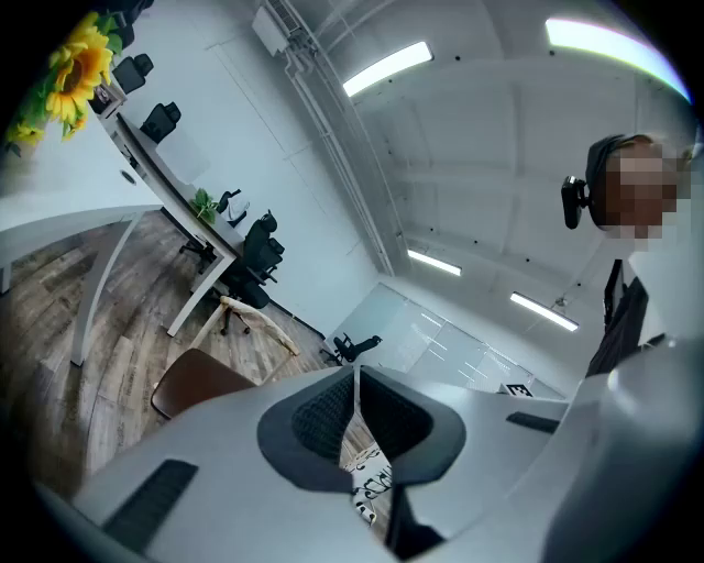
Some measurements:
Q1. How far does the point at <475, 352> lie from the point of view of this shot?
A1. I'd say 2.84 meters.

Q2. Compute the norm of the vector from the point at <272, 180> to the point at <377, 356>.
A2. roughly 4.11 meters

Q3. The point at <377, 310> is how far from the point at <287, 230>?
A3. Looks like 2.90 meters.

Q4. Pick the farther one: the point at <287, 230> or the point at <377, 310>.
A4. I think the point at <377, 310>.

